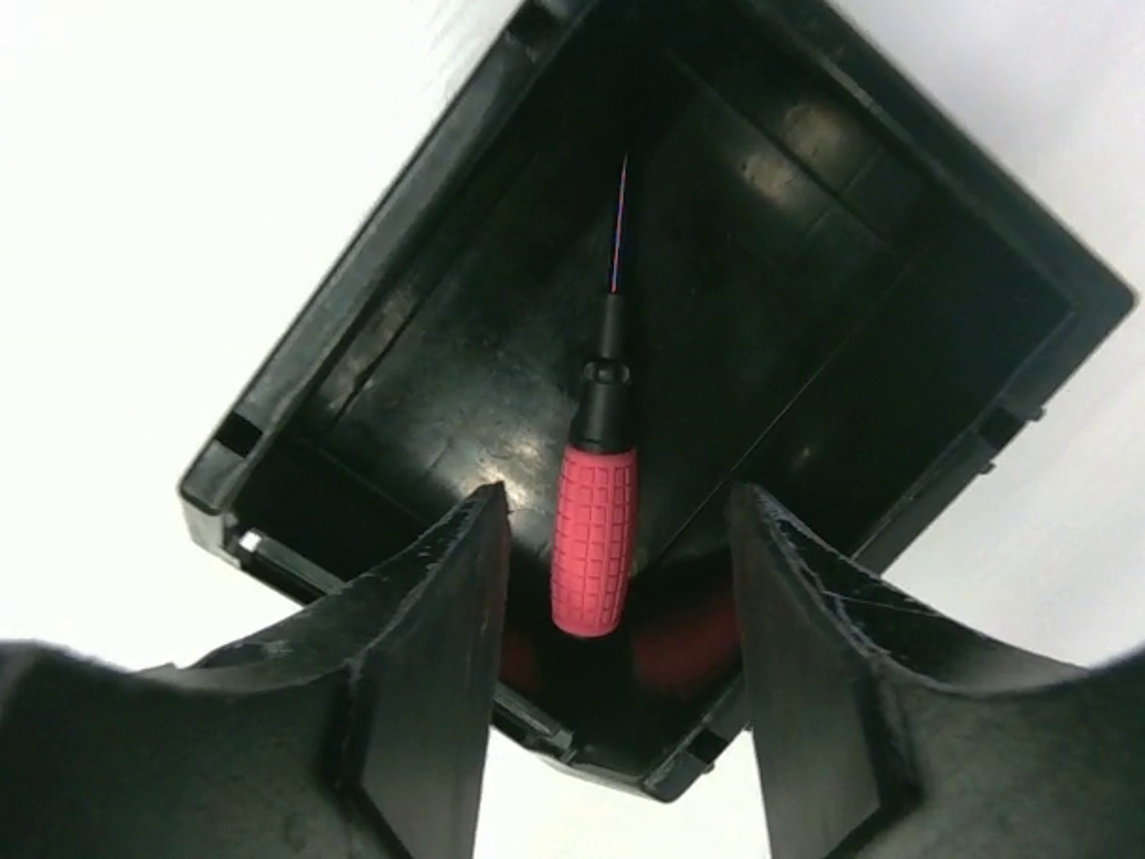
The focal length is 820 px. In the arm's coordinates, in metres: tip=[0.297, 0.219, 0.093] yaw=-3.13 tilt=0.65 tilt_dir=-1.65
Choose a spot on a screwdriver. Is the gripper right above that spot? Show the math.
Screwdriver: at (596, 502)
Spot straight below the gripper: (605, 411)
Offset right in the image ≈ -0.002 m
Offset up in the image ≈ -0.024 m
Image right, in the arm's axes = (cos(yaw), sin(yaw)) = (cos(-3.13), sin(-3.13)) = (-1.000, -0.012)
Image up, in the arm's axes = (-sin(yaw), cos(yaw)) = (0.012, -1.000)
Move = offset right · image right + offset up · image up = -0.002 · (-1.000, -0.012) + (-0.024) · (0.012, -1.000) = (0.002, 0.024) m
Goal = tip + move = (0.297, 0.219) + (0.002, 0.024) = (0.299, 0.243) m
Length of the move = √(0.002² + 0.024²) = 0.024 m
Lined up (within 0.02 m)? 0.024 ≥ 0.02, so no
